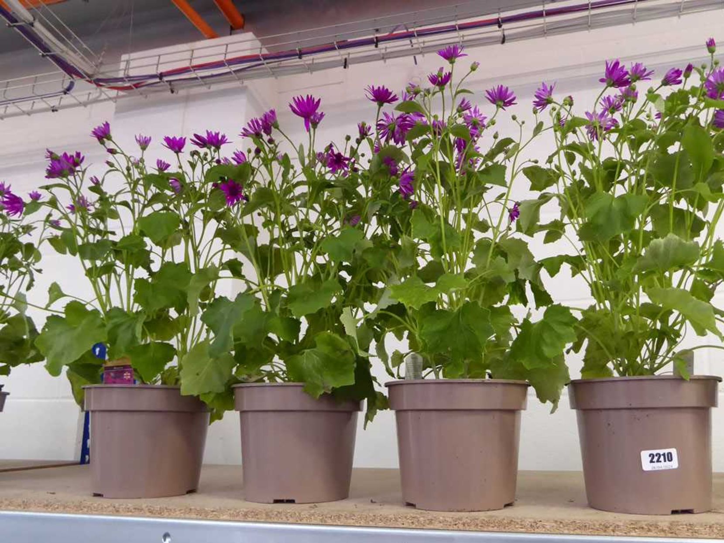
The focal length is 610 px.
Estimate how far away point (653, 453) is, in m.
0.612
